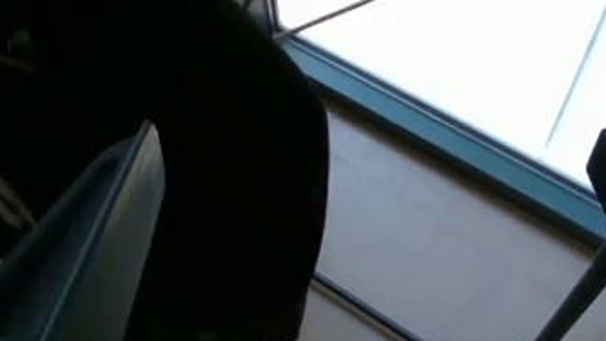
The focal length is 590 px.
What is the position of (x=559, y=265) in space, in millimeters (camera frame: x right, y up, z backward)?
(568, -210, -1269)

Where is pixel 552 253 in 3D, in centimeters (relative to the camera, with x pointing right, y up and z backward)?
(55.9, -18.4, -128.7)

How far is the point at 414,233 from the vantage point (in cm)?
134.5

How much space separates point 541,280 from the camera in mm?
1253

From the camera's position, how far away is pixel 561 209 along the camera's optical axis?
127.5 cm

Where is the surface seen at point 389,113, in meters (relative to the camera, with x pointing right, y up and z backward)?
(0.218, 0.144, -1.475)

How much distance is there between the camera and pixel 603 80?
1080mm

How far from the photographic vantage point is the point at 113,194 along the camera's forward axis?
11.7cm

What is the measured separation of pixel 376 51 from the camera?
1.506 meters

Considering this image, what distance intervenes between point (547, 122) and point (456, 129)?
227mm

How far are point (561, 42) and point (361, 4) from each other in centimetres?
46.8

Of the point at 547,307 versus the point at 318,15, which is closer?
the point at 547,307

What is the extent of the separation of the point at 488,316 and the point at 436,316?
0.363ft

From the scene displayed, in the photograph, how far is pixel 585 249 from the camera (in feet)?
4.222

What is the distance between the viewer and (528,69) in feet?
3.952

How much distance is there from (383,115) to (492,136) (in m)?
0.271

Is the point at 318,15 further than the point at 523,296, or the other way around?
the point at 318,15

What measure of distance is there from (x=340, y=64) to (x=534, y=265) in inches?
28.11

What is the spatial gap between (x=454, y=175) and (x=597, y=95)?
0.401 metres

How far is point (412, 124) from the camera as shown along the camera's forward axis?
1.448 meters
